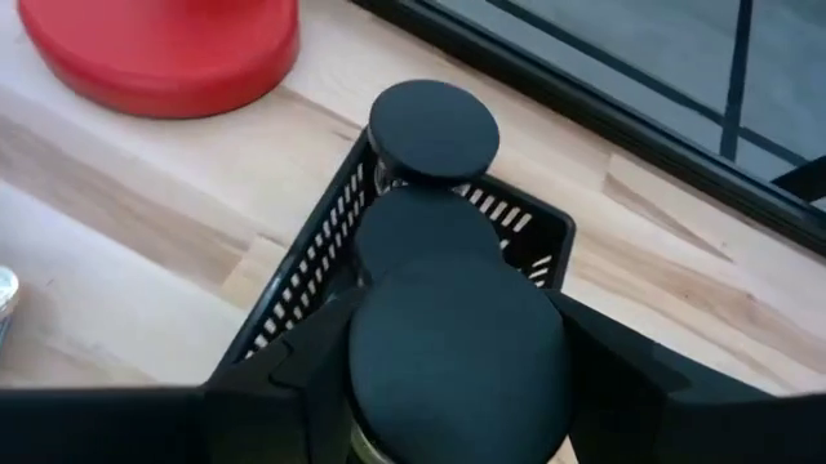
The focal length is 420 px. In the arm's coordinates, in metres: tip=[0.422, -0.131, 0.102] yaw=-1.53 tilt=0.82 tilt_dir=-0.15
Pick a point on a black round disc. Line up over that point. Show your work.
Black round disc: pixel (454, 355)
Going straight down, the gripper lands at: (453, 305)
Error right in the picture ≈ -0.009 m
Error up in the picture ≈ -0.017 m
Picture right, in the arm's axes = (cos(yaw), sin(yaw)) = (cos(-1.53), sin(-1.53)) = (0.041, -0.999)
Picture up, in the arm's axes = (-sin(yaw), cos(yaw)) = (0.999, 0.041)
Move = error right * picture right + error up * picture up = -0.009 * (0.041, -0.999) + (-0.017) * (0.999, 0.041) = (-0.017, 0.008) m
Goal = tip + move = (0.422, -0.131) + (-0.017, 0.008) = (0.405, -0.123) m
Length of the move = sqrt((-0.017)^2 + 0.008^2) = 0.019 m
Lined up before the move (within 0.02 m)? 0.019 < 0.02, so yes
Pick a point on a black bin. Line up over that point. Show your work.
Black bin: pixel (310, 279)
Going straight down, the gripper lands at: (453, 305)
Error right in the picture ≈ -0.042 m
Error up in the picture ≈ 0.030 m
Picture right, in the arm's axes = (cos(yaw), sin(yaw)) = (cos(-1.53), sin(-1.53)) = (0.041, -0.999)
Picture up, in the arm's axes = (-sin(yaw), cos(yaw)) = (0.999, 0.041)
Move = error right * picture right + error up * picture up = -0.042 * (0.041, -0.999) + 0.030 * (0.999, 0.041) = (0.028, 0.043) m
Goal = tip + move = (0.422, -0.131) + (0.028, 0.043) = (0.450, -0.088) m
Length of the move = sqrt(0.028^2 + 0.043^2) = 0.051 m
Lined up before the move (within 0.02 m)? 0.051 >= 0.02, so no
